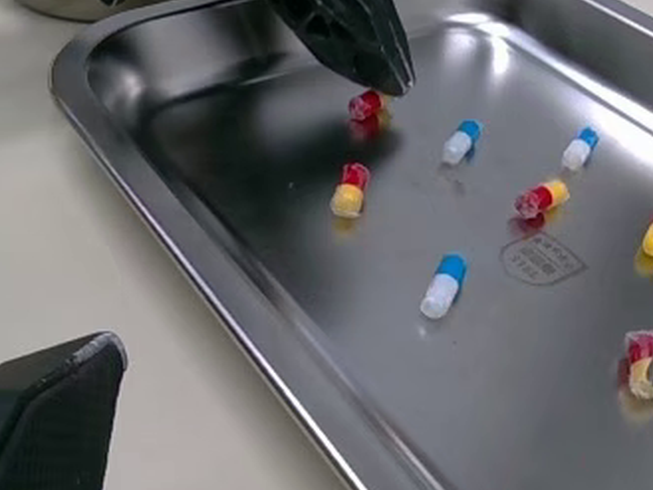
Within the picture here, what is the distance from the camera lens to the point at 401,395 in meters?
0.189

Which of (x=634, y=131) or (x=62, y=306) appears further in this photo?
(x=634, y=131)

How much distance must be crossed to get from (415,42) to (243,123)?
9.5 cm

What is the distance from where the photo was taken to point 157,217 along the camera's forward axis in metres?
0.205

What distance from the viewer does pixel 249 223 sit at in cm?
23.7

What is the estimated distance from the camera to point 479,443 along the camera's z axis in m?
0.181

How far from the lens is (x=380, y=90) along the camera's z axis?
272 mm

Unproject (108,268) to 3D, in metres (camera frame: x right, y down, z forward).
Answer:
(-0.061, 0.007, 0.218)

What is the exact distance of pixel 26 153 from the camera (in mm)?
256

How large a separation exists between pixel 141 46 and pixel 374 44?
8.2cm

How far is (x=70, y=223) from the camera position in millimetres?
232

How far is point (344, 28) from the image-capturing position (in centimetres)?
26.1

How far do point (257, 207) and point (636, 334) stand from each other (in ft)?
0.382

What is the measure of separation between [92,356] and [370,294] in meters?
0.137

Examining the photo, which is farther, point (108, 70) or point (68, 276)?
point (108, 70)

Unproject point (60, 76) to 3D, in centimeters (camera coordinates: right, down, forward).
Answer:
(-8.4, -5.3, 25.2)

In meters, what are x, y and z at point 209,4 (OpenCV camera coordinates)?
(-0.043, -0.087, 0.292)

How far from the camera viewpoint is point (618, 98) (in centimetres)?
30.8

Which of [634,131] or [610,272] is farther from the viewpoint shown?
[634,131]

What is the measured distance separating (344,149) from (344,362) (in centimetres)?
9.8

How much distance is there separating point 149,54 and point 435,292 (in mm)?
140
